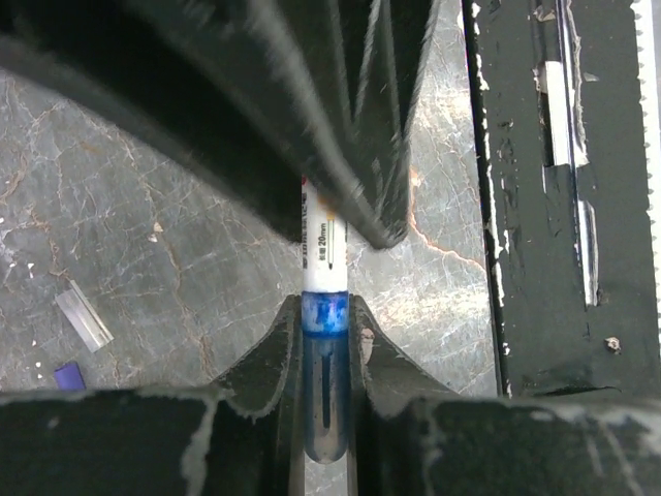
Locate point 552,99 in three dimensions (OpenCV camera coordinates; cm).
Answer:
(14.9, -10.0, 29.8)

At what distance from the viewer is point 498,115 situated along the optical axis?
0.29m

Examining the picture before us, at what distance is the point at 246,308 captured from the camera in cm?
28.3

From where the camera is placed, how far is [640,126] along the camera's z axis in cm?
30.2

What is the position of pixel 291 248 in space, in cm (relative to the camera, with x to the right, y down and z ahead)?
(-2.5, 0.0, 28.5)

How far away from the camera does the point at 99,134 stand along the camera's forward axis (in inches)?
10.63

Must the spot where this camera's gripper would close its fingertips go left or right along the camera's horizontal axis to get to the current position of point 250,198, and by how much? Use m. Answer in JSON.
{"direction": "left", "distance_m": 0.019}

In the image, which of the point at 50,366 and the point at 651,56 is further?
the point at 651,56

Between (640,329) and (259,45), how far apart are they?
13.65 inches

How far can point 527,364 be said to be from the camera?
0.30m

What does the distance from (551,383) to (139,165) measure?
30.7cm

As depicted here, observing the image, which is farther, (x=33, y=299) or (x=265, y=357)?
(x=33, y=299)

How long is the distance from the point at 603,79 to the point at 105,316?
0.36m

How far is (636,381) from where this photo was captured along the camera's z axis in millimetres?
310

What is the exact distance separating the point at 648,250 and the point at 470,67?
6.98 inches

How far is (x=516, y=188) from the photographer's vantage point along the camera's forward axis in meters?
0.30

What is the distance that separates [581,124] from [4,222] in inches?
14.68

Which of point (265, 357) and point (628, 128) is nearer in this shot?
point (265, 357)

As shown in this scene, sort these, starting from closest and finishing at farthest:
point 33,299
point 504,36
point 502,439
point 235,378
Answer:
point 502,439 < point 235,378 < point 33,299 < point 504,36

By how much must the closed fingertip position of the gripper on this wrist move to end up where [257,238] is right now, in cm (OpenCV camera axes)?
(-4.5, -2.5, 13.3)

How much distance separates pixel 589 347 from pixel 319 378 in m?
0.27

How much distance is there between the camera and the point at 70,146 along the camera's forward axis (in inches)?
10.57

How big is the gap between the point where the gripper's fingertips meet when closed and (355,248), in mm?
142

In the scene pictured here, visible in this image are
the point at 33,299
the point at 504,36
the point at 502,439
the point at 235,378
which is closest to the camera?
the point at 502,439

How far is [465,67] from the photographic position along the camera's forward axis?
0.29 metres

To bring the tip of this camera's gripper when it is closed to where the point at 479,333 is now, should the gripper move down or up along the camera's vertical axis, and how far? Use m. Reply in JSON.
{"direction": "down", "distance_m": 0.039}

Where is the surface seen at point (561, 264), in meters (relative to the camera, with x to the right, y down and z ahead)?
(0.158, 0.011, 0.303)
